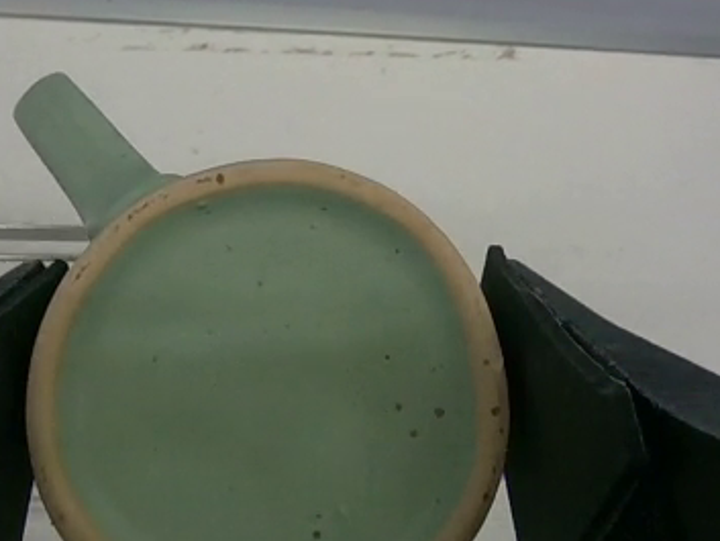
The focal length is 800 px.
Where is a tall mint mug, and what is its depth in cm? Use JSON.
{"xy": [270, 401], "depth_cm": 12.2}
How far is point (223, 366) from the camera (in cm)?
12.3
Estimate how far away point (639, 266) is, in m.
0.533
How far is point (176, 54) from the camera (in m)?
0.537
